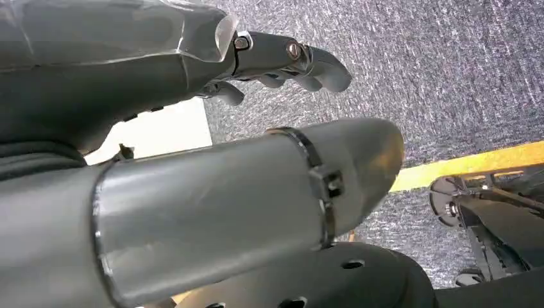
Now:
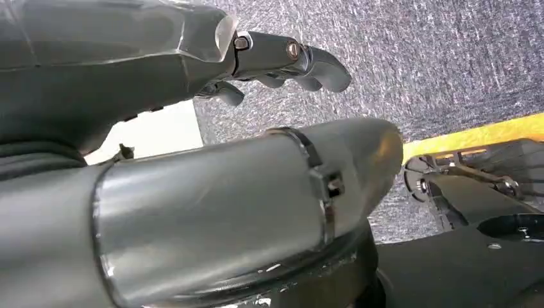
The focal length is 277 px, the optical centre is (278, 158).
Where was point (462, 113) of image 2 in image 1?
[493, 132]
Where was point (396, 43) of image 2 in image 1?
[418, 59]
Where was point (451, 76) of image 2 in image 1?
[479, 93]
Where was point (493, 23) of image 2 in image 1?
[525, 37]
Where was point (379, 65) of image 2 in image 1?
[400, 82]
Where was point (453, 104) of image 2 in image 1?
[482, 122]
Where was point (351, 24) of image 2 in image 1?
[369, 41]
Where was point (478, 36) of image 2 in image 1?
[508, 51]
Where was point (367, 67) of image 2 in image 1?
[387, 84]
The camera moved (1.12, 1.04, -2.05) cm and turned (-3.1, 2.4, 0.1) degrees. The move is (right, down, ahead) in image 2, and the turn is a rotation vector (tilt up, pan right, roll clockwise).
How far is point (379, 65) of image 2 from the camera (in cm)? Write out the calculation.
Match in image 1: (400, 82)
Lens distortion: small
Corrected for the turn = (400, 82) rotated by (3.1, -2.4, -0.1) degrees = (388, 67)
Parallax in x = 388 - 379 = 9 px, too small to triangulate
Depth by eye ~ 58.8 cm
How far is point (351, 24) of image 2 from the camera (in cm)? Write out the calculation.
Match in image 1: (369, 41)
Lens distortion: small
Corrected for the turn = (369, 41) rotated by (3.1, -2.4, -0.1) degrees = (358, 24)
Parallax in x = 358 - 351 = 7 px, too small to triangulate
Depth by eye ~ 61.3 cm
